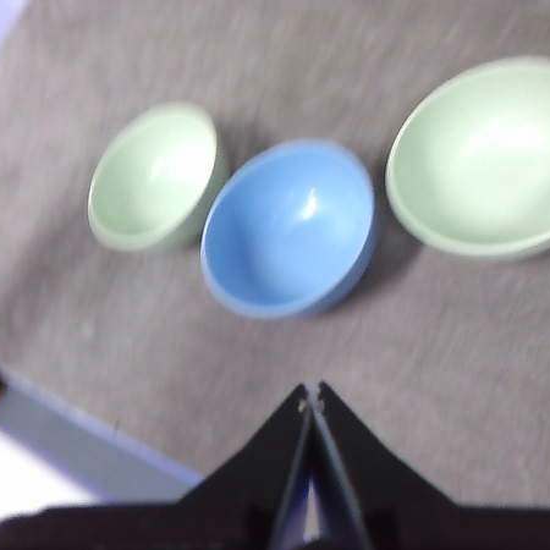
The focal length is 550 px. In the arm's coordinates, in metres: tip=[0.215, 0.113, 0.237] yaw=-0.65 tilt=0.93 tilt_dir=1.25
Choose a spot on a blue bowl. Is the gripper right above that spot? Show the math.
Blue bowl: at (287, 226)
Where the gripper would land: (466, 509)
Offset right in the image: about -0.118 m
Offset up in the image: about 0.223 m
Image right, in the arm's axes = (cos(yaw), sin(yaw)) = (cos(-0.65), sin(-0.65)) = (0.796, -0.605)
Image up, in the arm's axes = (-sin(yaw), cos(yaw)) = (0.605, 0.796)
Move = offset right * image right + offset up * image up = -0.118 * (0.796, -0.605) + 0.223 * (0.605, 0.796) = (0.041, 0.249) m
Target = tip + move = (0.215, 0.113) + (0.041, 0.249) = (0.256, 0.362) m
Distance to move = sqrt(0.041^2 + 0.249^2) = 0.252 m
Lined up (within 0.02 m)? 0.252 >= 0.02, so no
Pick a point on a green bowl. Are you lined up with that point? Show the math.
Green bowl: at (506, 155)
Where the gripper would land: (466, 509)
Offset right in the image: about 0.059 m
Offset up in the image: about 0.228 m
Image right, in the arm's axes = (cos(yaw), sin(yaw)) = (cos(-0.65), sin(-0.65)) = (0.796, -0.605)
Image up, in the arm's axes = (-sin(yaw), cos(yaw)) = (0.605, 0.796)
Move = offset right * image right + offset up * image up = 0.059 * (0.796, -0.605) + 0.228 * (0.605, 0.796) = (0.185, 0.146) m
Target = tip + move = (0.215, 0.113) + (0.185, 0.146) = (0.400, 0.259) m
Distance to move = sqrt(0.185^2 + 0.146^2) = 0.236 m
Lined up (within 0.02 m)? 0.236 >= 0.02, so no
